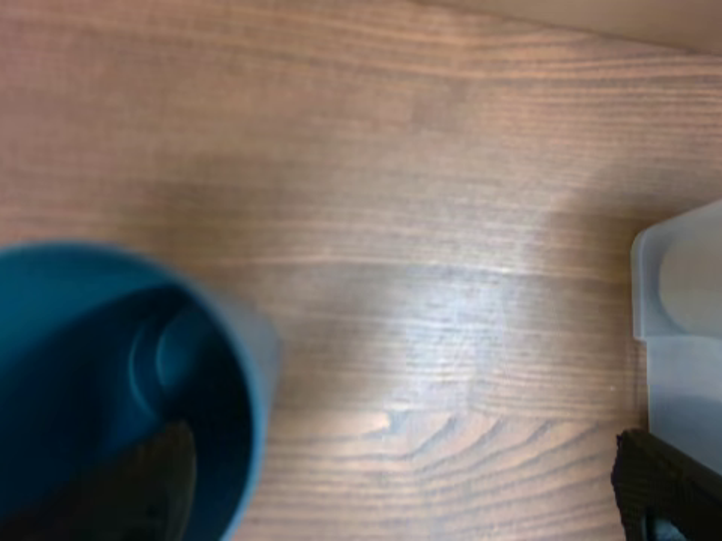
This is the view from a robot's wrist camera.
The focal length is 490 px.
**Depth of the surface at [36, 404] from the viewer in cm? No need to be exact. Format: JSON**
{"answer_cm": 17}

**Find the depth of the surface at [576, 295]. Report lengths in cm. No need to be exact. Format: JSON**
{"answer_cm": 30}

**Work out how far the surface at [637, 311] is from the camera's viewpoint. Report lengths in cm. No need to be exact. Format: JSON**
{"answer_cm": 30}

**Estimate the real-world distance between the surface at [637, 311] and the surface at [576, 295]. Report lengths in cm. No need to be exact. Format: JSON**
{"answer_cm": 4}

